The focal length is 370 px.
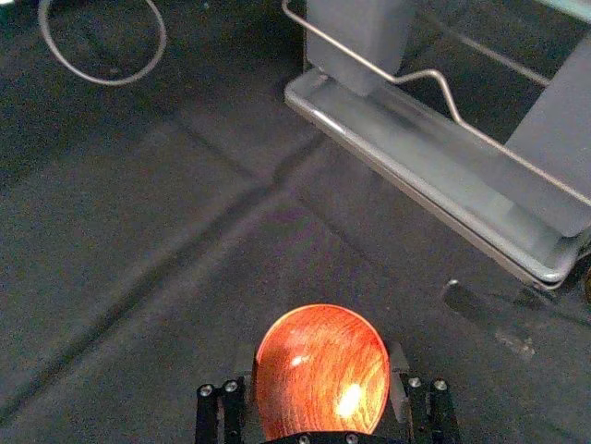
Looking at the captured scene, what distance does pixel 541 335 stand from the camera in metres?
0.22

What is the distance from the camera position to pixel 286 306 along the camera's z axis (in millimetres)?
229

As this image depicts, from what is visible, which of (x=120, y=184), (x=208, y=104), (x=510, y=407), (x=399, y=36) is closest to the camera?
(x=510, y=407)

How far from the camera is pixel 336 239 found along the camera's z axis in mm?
249

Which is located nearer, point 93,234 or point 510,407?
point 510,407

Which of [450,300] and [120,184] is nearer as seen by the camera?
[450,300]

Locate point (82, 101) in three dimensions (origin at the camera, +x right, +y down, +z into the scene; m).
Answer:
(-0.181, -0.103, 0.307)

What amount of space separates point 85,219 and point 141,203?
0.04 meters

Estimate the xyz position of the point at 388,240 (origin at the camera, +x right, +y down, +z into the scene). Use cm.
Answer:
(6.4, 1.2, 24.8)

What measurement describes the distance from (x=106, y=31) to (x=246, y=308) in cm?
30.2

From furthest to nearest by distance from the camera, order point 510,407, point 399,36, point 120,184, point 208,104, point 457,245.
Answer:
point 208,104, point 120,184, point 457,245, point 399,36, point 510,407

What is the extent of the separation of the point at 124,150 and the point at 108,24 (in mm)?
156

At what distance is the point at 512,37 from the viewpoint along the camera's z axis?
342 millimetres

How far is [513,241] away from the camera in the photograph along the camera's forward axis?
0.761 feet

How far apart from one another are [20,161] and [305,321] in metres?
0.27

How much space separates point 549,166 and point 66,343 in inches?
11.30

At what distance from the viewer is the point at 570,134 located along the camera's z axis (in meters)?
0.16

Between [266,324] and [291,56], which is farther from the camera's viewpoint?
[291,56]

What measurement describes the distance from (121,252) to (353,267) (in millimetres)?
157

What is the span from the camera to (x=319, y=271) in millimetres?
239

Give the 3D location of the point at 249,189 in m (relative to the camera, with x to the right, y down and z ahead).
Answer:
(-0.033, -0.025, 0.267)

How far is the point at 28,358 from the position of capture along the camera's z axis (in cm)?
21.5

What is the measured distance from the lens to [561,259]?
219 mm
